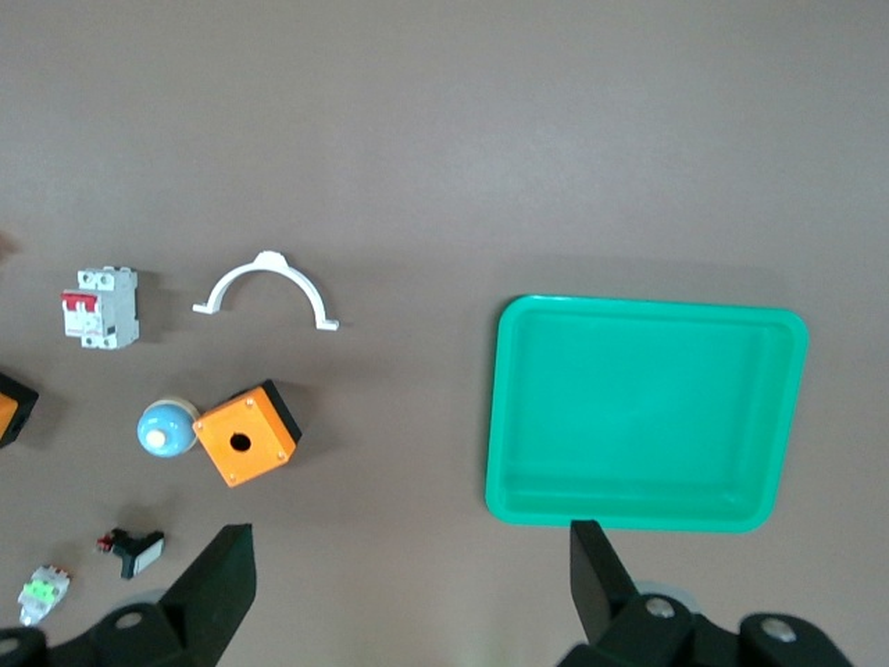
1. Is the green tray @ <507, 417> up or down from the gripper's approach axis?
down
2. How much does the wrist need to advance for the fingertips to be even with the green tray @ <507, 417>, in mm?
410
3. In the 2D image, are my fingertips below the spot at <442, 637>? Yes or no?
No
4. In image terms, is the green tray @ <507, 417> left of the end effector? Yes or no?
No
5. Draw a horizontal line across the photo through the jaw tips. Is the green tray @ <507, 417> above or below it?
Above
